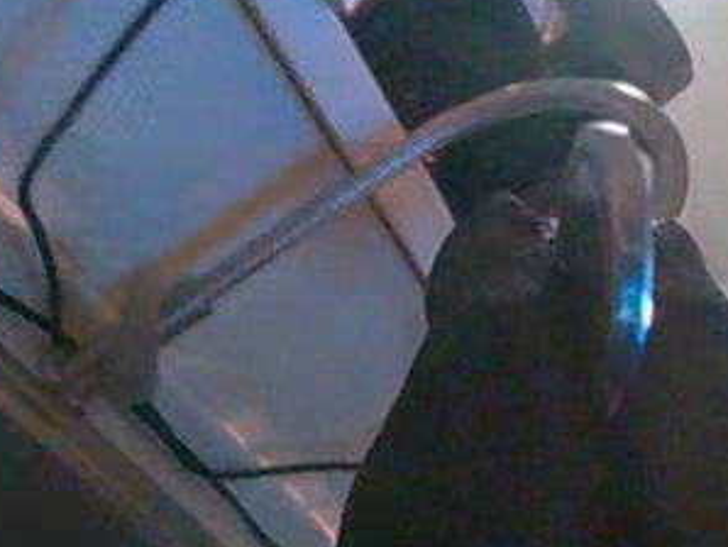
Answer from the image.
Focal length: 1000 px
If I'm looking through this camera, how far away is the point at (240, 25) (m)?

0.507

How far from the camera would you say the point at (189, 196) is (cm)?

54.8

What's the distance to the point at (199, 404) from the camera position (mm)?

644

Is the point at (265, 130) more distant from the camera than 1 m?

No

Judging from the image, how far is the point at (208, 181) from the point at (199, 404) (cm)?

16.3

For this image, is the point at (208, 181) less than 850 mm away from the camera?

Yes

